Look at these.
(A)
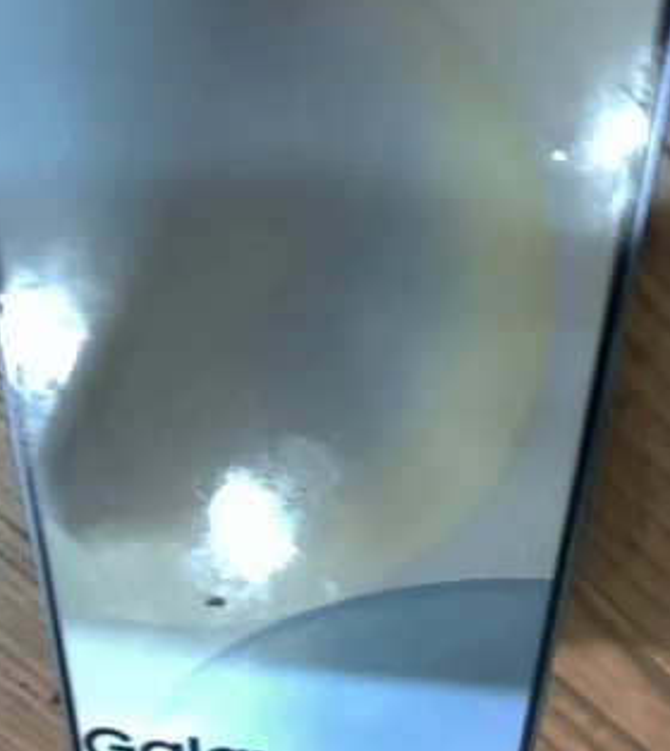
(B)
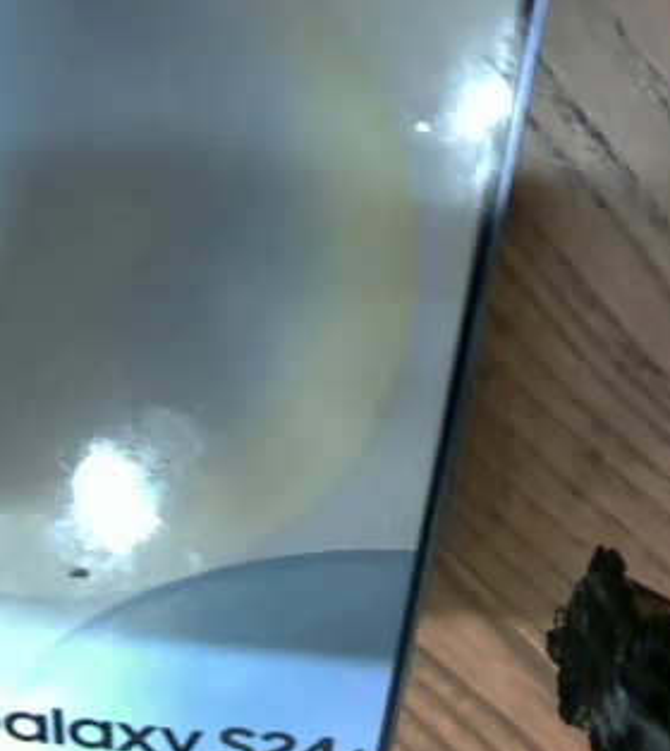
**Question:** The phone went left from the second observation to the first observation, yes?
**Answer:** no

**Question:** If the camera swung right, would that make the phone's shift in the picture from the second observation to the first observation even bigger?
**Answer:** no

